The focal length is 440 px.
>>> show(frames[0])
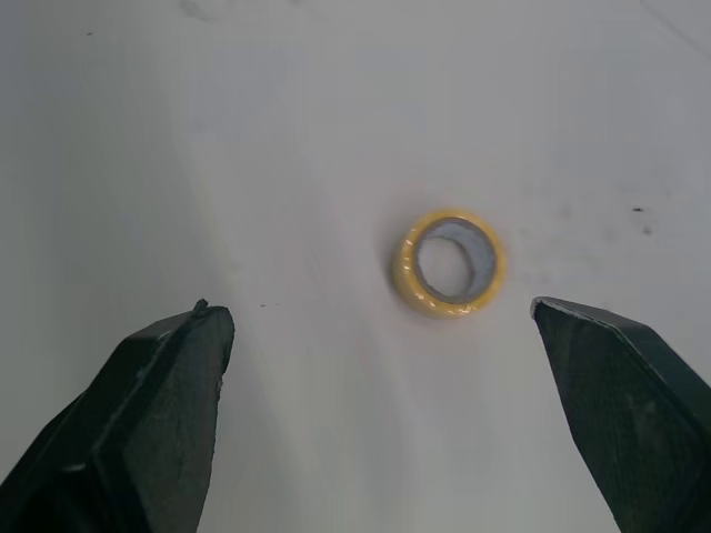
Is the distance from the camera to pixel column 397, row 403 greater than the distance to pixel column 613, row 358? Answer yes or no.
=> yes
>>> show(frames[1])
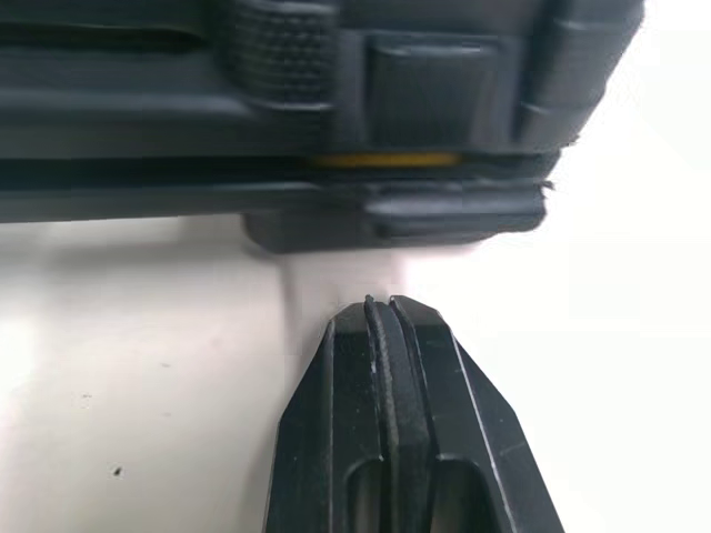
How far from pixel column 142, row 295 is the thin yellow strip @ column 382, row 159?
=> Straight line: 6.2 cm.
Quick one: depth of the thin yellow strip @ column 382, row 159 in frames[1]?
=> It's 6.9 cm away.
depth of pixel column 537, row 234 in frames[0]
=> Roughly 20.4 cm.
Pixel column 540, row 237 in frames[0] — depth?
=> About 20.4 cm from the camera.
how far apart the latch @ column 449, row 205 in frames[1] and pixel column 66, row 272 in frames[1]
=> 8.3 cm or so.
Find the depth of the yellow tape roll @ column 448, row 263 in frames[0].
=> Roughly 19.1 cm.
